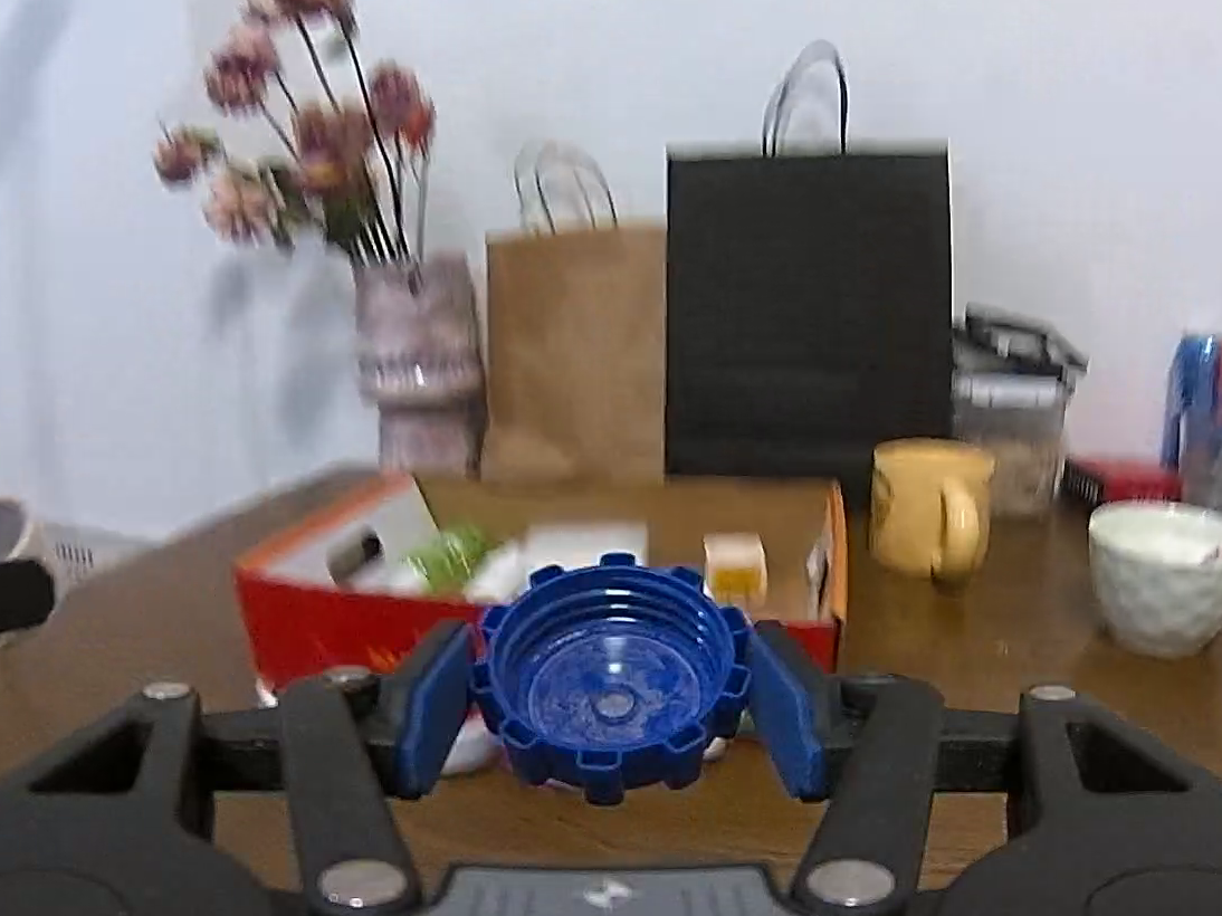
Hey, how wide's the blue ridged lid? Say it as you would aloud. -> four centimetres
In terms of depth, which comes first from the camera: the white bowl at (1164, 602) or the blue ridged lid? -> the blue ridged lid
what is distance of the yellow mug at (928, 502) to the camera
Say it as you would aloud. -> fifty-seven centimetres
